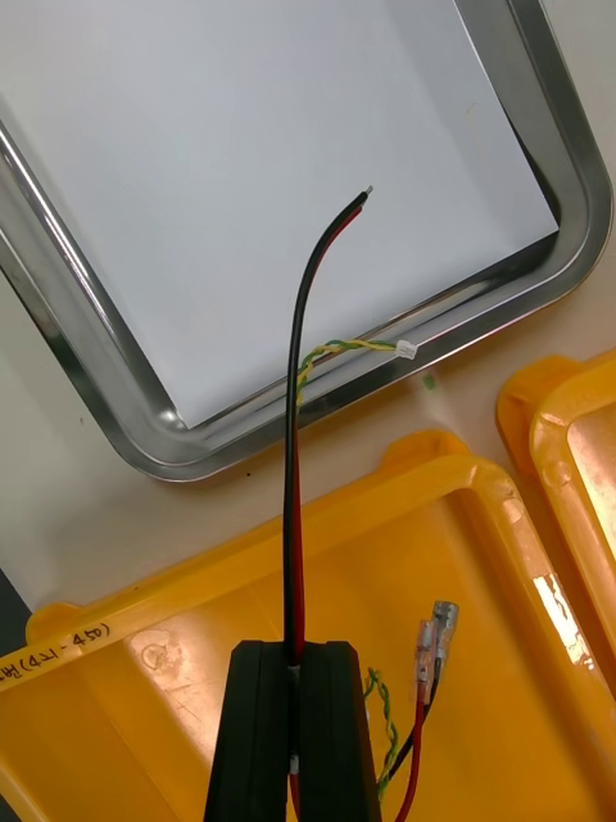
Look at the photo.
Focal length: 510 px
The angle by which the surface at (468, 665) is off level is 0 degrees.
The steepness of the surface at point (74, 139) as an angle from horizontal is 1 degree.
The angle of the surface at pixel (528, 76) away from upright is 15 degrees.
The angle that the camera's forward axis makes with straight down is 13 degrees.
